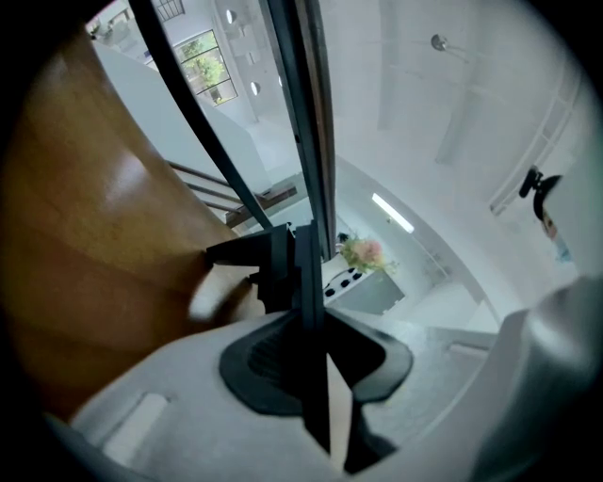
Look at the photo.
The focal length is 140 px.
The spot at <293, 160> is how far from the camera? Answer in m. A rough figure will do. Number only.
3.1

Tell me the distance between the camera and the spot at <216, 136>. Answer in m. A rough figure will do. Number only.
0.2

What's the as-the-crow-flies distance from the spot at <369, 148> to the spot at <428, 278>? Answer in m. A rough figure will do. Number only.
3.5

Let me know how far beyond the spot at <198, 242> the spot at <428, 278> sits along the viewing direction. Answer in m. A rough figure will do. Number only.
2.9

